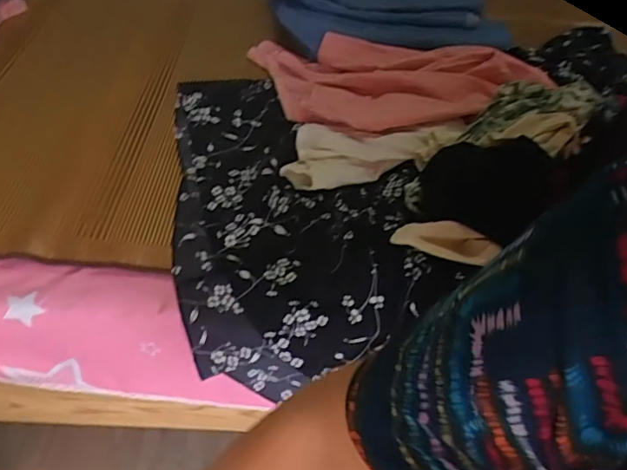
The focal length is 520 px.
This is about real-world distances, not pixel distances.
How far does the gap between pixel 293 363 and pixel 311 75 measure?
23.98 inches

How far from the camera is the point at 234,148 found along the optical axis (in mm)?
921

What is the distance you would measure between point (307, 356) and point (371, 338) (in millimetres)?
95

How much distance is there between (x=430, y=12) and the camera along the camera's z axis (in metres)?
1.134

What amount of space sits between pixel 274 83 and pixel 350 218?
405 mm

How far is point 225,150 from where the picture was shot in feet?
2.992

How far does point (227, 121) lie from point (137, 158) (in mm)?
176

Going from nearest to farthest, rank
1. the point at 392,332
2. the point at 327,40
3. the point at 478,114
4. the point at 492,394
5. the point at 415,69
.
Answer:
the point at 492,394 → the point at 392,332 → the point at 478,114 → the point at 415,69 → the point at 327,40

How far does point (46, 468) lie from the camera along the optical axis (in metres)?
1.013

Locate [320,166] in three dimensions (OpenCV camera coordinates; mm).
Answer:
(11, -115, 872)

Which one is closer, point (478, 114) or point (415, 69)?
point (478, 114)

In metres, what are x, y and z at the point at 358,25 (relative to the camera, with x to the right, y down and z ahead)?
(0.093, -0.438, 1.089)

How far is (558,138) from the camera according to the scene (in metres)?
0.739

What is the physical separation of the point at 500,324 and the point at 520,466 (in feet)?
0.216

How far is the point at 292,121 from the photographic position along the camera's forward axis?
38.11 inches

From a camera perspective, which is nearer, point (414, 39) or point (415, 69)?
point (415, 69)

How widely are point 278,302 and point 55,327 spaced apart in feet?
1.050

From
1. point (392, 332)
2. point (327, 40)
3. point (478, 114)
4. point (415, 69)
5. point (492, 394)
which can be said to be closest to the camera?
point (492, 394)

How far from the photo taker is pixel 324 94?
3.250 feet

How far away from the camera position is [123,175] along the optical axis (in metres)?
0.950

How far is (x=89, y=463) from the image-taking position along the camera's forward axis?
1043 millimetres

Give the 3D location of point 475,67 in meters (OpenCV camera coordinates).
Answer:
(0.290, -0.301, 0.934)

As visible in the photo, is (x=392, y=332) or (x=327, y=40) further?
(x=327, y=40)
